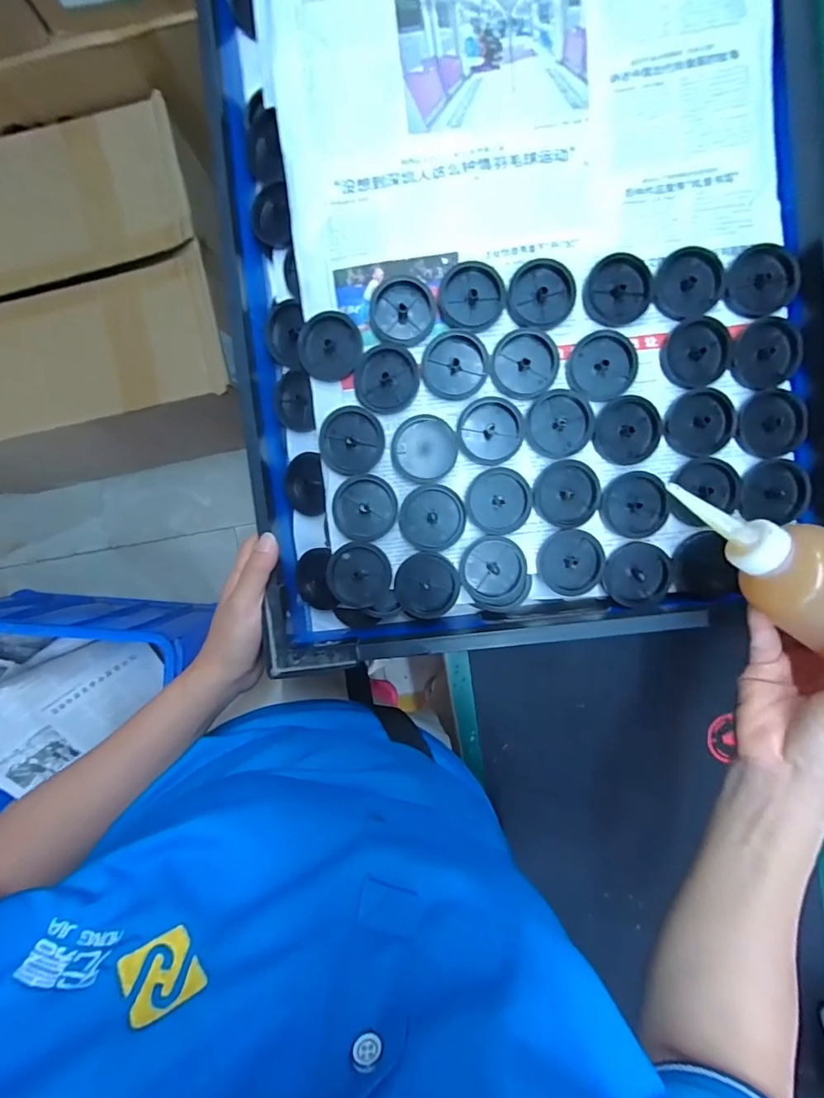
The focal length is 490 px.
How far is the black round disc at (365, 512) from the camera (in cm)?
39.5
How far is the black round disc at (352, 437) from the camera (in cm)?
39.5
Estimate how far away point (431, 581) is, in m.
0.399
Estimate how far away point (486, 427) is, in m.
0.393
